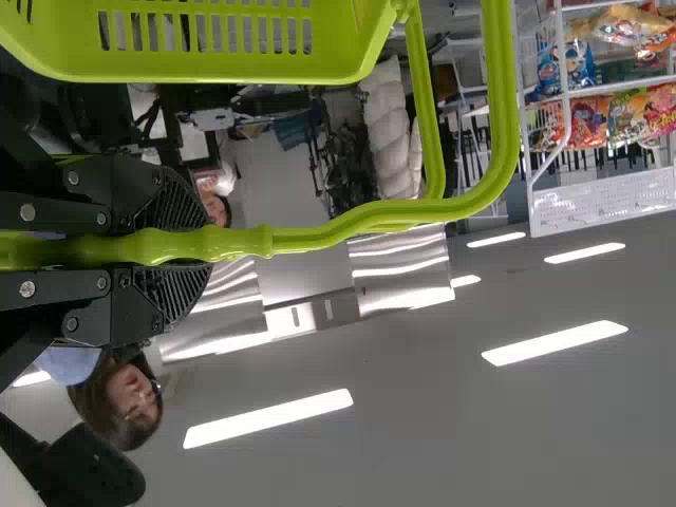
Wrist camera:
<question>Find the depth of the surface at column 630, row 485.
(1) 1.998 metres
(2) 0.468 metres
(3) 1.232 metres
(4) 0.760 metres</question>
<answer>(1)</answer>
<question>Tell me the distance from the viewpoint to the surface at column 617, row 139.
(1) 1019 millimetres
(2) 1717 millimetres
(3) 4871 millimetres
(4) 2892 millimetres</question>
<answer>(2)</answer>
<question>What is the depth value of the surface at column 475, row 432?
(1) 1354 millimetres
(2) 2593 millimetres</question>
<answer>(2)</answer>
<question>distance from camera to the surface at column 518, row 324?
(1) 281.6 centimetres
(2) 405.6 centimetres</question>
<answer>(2)</answer>
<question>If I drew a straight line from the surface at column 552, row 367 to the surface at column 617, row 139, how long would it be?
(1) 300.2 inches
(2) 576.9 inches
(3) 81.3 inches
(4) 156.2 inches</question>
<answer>(3)</answer>
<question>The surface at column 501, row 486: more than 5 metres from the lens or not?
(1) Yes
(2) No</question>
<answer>(2)</answer>
